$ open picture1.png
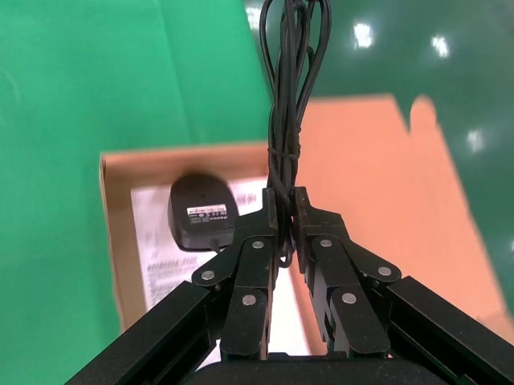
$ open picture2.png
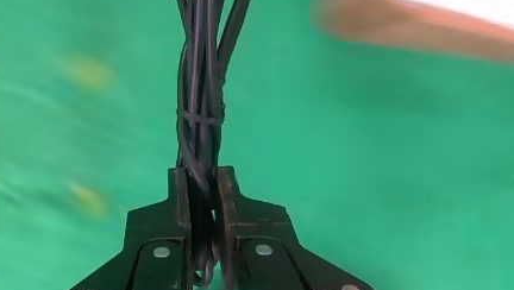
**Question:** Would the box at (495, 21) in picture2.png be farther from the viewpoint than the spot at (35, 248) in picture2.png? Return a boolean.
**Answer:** true

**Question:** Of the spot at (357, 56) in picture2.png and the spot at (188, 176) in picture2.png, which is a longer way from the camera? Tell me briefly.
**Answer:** Looks like the spot at (357, 56) in picture2.png.

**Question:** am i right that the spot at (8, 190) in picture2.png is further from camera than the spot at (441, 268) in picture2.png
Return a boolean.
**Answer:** false

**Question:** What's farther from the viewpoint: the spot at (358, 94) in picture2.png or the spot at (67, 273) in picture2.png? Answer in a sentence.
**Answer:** The spot at (358, 94) in picture2.png is farther.

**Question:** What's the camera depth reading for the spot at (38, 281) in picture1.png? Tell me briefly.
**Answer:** About 27.4 cm.

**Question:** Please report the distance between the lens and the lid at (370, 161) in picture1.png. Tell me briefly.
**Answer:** Maybe 39.4 cm.

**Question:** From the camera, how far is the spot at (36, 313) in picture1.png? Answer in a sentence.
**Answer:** I'd estimate 26.7 cm.

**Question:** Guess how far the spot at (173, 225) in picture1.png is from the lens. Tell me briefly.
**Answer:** Close to 31.2 cm.

